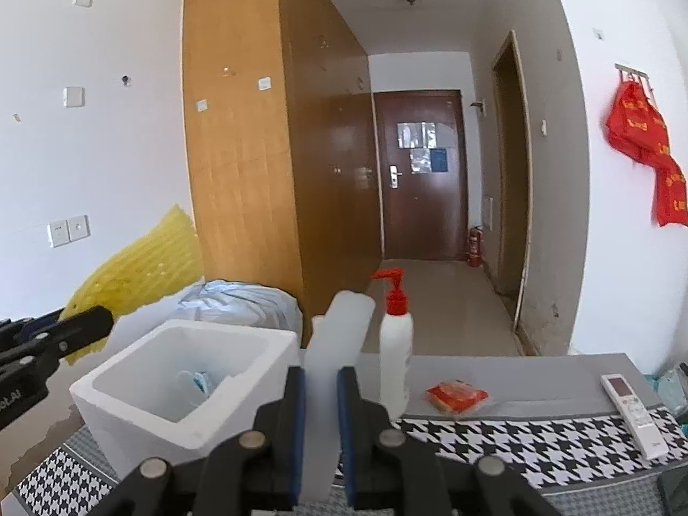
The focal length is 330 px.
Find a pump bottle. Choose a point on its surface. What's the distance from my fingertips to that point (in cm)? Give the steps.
Where the fingertips would meet: pixel (322, 381), depth ≈ 12.9 cm
Pump bottle: pixel (395, 340), depth ≈ 37.0 cm
Forward = object depth - fingertip depth = 37.0 - 12.9 = 24.1 cm
Right of the fingertips ≈ 8.6 cm
Down from the fingertips ≈ 1.9 cm
Distance = √(forward² + right² + down²) = √(24.1² + 8.6² + 1.9²) = 25.7 cm
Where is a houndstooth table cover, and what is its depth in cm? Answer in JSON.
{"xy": [506, 446], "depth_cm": 32.0}
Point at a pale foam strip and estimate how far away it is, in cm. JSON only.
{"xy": [339, 355], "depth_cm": 13.1}
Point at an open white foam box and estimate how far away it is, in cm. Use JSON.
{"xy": [192, 387], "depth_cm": 34.8}
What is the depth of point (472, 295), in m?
2.624
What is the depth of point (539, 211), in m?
1.505
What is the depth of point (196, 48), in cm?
125.6
